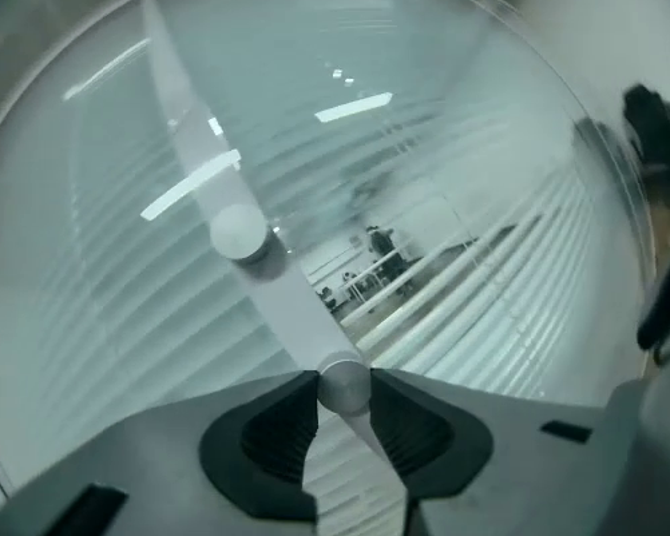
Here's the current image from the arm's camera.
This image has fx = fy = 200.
What's the distance to the small round knob near 343,386 from the camera position? In centimetres, please.
Answer:
11.1 centimetres
Let me know the depth of pixel 321,374. In centimetres, please.
Answer:
11.2 centimetres
Range to pixel 186,349? In centimetres, please.
Answer:
11.6 centimetres
Measure the straight-line distance from pixel 321,374 to the small round knob near 343,386. In centimetres, please.
Answer:
1.5 centimetres
Can you measure pixel 170,389 to pixel 206,286? In centimetres, please.
Answer:
8.5 centimetres
Which one is more distant from the lens: pixel 206,286 or pixel 381,420?
Answer:
pixel 206,286
Distance of pixel 237,182 from the lens? In centimetres, please.
Answer:
14.0 centimetres
Tell me how far into the scene pixel 170,389 sits, measured from the camera. In centimetres, please.
Answer:
11.0 centimetres
